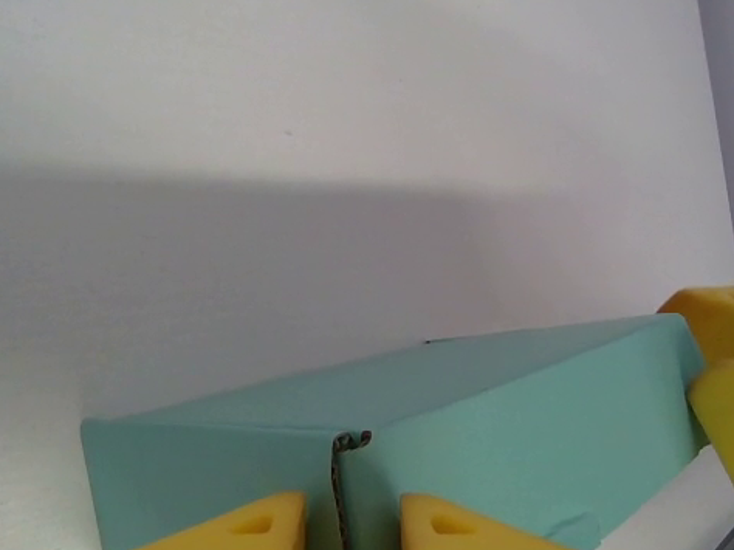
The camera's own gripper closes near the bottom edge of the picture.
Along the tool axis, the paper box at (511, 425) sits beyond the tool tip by 0.027 meters.
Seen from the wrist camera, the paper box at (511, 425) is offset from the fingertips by 0.029 meters right.
